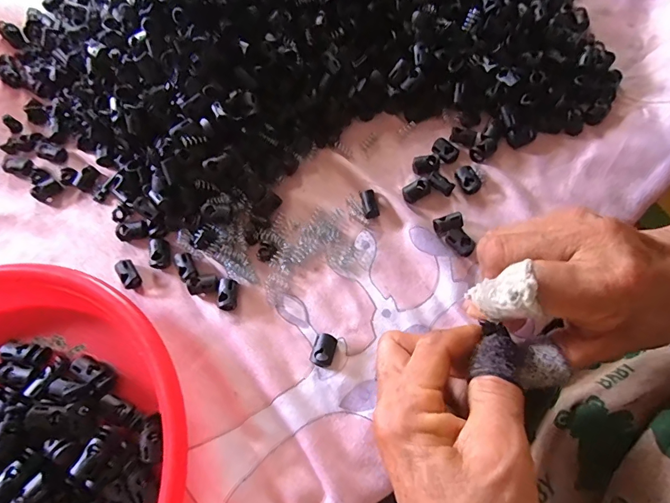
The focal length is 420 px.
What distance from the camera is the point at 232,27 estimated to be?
0.32 m

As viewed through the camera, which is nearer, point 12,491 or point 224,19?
point 12,491

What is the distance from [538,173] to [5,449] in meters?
0.38

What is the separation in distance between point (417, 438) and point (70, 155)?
34.8 centimetres

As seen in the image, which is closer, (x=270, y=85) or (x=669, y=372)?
(x=669, y=372)

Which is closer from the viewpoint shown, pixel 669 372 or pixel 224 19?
pixel 669 372

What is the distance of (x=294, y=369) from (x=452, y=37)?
27.7 centimetres

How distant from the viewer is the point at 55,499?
23.3 centimetres

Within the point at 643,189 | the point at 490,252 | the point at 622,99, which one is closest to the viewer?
the point at 490,252

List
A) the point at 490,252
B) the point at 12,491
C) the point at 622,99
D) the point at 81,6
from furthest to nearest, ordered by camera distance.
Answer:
the point at 81,6 > the point at 622,99 > the point at 12,491 > the point at 490,252

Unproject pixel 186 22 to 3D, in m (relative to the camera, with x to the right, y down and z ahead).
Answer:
(-0.107, -0.166, 0.309)

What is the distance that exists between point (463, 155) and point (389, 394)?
204mm

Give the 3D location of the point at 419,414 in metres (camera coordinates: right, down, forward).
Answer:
(0.036, 0.070, 0.176)

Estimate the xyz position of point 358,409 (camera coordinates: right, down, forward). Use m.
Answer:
(0.015, 0.096, 0.251)

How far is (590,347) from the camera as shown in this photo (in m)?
0.19

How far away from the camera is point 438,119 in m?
0.33

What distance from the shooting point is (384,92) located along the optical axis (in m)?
0.33

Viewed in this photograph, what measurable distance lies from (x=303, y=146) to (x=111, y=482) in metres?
0.25

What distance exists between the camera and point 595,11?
37.1 cm

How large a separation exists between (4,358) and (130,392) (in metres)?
0.09

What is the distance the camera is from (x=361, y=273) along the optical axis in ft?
0.94

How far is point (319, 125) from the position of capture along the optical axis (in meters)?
0.33

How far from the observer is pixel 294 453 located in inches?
9.63
